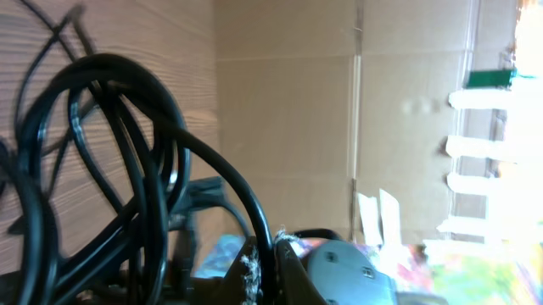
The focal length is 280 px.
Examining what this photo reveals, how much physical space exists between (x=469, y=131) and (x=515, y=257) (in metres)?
0.43

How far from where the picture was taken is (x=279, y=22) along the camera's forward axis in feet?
2.69

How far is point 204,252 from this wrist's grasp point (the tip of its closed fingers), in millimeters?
798

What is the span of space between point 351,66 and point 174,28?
49.5 cm

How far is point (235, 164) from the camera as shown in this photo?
929mm

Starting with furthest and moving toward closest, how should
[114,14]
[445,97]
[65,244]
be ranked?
[445,97], [114,14], [65,244]

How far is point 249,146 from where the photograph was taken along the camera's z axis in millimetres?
908

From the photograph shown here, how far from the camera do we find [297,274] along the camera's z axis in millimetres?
67

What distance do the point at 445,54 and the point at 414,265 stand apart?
0.67 m

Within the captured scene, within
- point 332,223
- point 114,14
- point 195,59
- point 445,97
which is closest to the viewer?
point 114,14

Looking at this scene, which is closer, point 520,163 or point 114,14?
point 114,14

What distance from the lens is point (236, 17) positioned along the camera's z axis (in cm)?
83.6

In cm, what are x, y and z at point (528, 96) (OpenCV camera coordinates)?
(71.6, -15.9, 76.4)

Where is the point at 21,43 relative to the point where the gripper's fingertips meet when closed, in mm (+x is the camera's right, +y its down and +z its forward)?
(-273, -153, 203)

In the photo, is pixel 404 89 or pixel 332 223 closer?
pixel 404 89

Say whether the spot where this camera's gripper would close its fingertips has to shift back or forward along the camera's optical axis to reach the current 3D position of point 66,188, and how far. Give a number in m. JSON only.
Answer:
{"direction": "forward", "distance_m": 0.257}

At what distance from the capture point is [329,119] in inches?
33.51

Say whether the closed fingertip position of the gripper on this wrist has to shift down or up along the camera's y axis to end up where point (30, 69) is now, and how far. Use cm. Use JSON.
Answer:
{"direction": "up", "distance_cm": 12.7}

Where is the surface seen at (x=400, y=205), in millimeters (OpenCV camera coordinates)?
(407, 167, 874)

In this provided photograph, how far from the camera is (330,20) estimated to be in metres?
0.80

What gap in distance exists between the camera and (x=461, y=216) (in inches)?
33.64

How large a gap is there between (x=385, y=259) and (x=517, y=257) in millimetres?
392

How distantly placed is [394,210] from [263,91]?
56.4cm

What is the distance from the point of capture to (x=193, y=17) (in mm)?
712

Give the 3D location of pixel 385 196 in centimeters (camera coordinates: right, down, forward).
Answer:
(36.0, 13.8, 87.5)

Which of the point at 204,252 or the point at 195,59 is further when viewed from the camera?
the point at 204,252

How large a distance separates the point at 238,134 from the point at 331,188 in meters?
0.35
